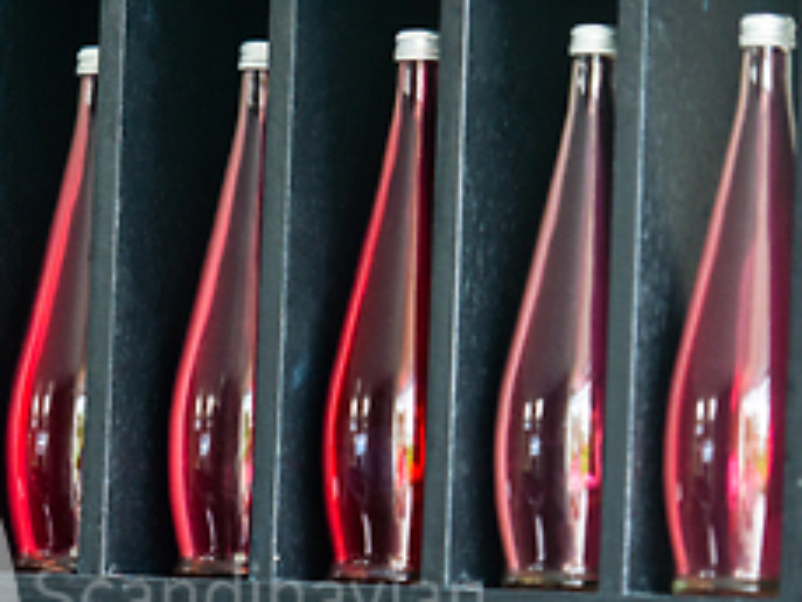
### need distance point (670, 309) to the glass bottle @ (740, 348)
Approx. 0.05 metres

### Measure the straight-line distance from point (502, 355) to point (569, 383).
Approx. 0.05 metres

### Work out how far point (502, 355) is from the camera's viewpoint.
Approx. 1.74 metres

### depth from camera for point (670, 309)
Approx. 1.68 metres

